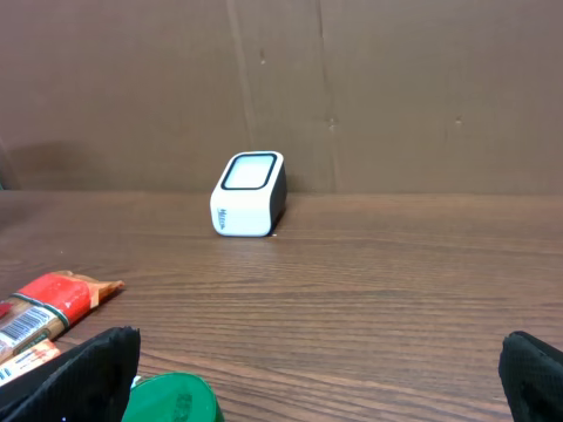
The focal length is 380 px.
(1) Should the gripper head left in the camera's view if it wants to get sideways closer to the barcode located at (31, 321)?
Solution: yes
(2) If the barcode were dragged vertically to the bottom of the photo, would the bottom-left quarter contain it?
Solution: yes
